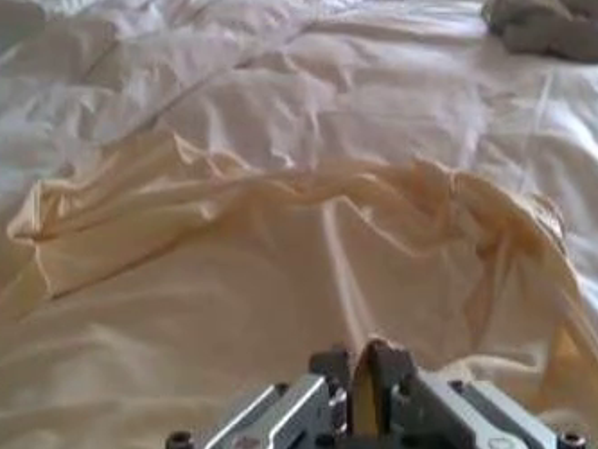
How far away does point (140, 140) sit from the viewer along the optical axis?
34.43 inches

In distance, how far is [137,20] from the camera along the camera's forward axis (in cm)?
128.1

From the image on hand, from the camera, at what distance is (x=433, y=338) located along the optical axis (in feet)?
1.685

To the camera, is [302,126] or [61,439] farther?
[302,126]

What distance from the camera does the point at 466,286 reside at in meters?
0.551

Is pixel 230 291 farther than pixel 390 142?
No

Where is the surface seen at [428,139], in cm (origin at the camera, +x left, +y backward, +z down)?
(-19.7, -87.7, -9.8)

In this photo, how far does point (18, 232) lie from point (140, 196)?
0.151 m

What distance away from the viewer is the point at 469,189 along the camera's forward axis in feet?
2.091

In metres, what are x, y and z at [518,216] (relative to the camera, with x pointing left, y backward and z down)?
(-0.217, -0.568, -0.006)

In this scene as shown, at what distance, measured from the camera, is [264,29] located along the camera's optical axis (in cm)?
134.0

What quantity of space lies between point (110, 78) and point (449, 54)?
2.283ft

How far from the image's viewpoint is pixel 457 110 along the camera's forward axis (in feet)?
3.094

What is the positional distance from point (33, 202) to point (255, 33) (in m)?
0.712

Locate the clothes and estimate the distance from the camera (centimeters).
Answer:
(248, 273), 64.9 centimeters

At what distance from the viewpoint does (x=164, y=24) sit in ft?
4.340

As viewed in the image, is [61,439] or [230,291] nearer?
[61,439]

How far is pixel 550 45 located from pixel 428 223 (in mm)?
708
